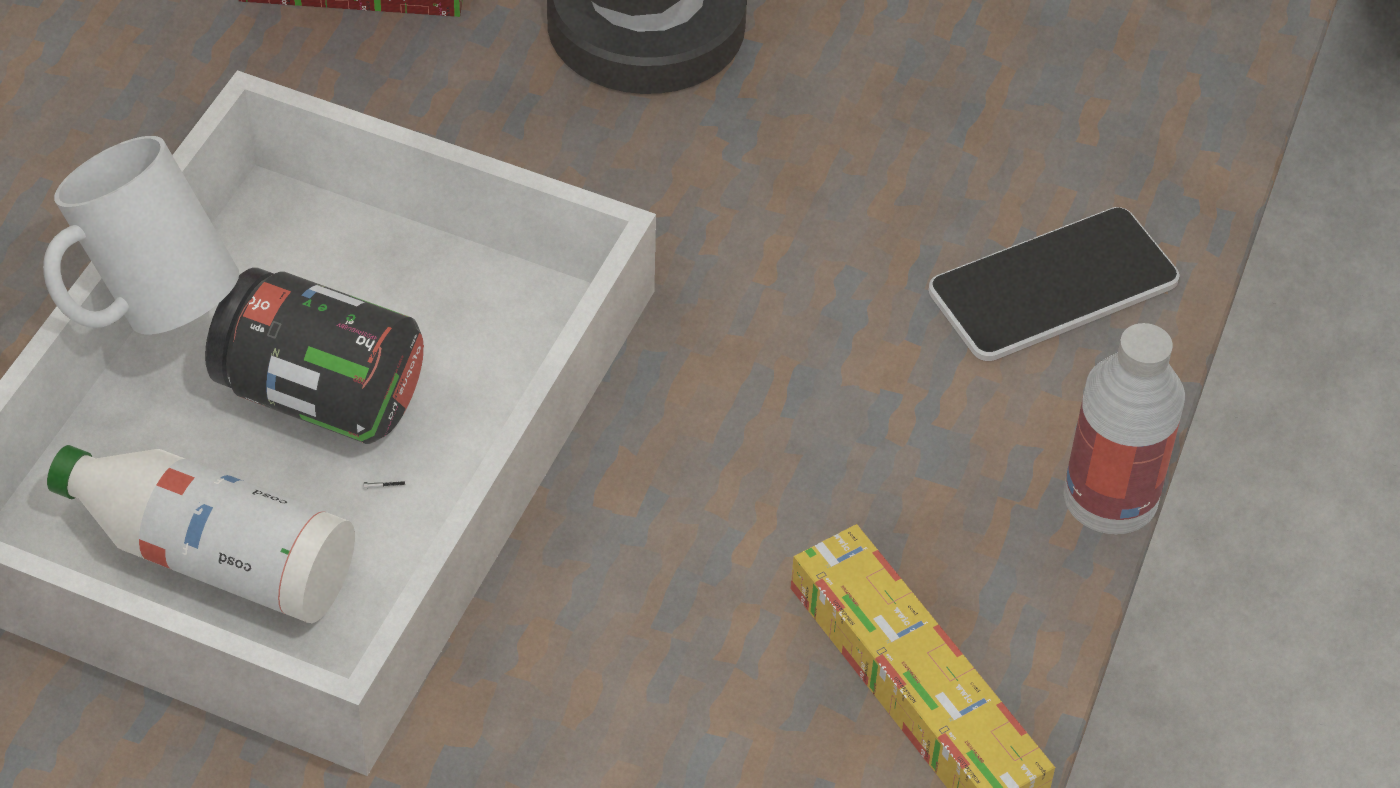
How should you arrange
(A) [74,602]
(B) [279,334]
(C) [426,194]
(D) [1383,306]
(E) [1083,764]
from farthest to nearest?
(D) [1383,306]
(E) [1083,764]
(C) [426,194]
(B) [279,334]
(A) [74,602]

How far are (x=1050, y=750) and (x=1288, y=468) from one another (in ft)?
3.46

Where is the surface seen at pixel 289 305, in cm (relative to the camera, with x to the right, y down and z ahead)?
(-24.9, -5.4, 173.1)

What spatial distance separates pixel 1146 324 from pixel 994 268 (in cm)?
22.4

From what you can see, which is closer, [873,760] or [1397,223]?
[873,760]

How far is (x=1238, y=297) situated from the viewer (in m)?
2.77

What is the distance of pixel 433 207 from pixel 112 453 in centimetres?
26.8

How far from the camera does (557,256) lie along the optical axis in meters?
1.85

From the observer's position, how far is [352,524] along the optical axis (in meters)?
1.68

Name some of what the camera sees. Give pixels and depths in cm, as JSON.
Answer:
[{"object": "mug", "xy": [140, 240], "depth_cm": 169.4}, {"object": "jar", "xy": [315, 353], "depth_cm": 171.7}]

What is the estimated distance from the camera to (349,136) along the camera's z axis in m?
1.85

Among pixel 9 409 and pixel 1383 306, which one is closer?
pixel 9 409

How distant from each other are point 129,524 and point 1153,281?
67.6cm

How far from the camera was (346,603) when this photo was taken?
5.563 feet

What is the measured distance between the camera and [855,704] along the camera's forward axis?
1.67 meters

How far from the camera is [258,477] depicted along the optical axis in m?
1.75

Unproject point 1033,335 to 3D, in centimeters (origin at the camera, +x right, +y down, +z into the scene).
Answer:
(21.4, -3.8, 183.3)

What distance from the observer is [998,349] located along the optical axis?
1824mm
